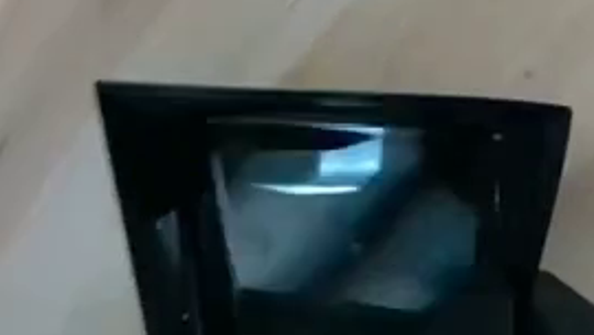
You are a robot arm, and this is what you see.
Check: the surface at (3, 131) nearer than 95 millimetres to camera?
no
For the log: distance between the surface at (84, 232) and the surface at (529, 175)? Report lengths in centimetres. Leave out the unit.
8.8
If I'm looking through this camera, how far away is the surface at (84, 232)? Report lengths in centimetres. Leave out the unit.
15.1
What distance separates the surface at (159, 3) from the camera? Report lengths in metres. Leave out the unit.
0.127
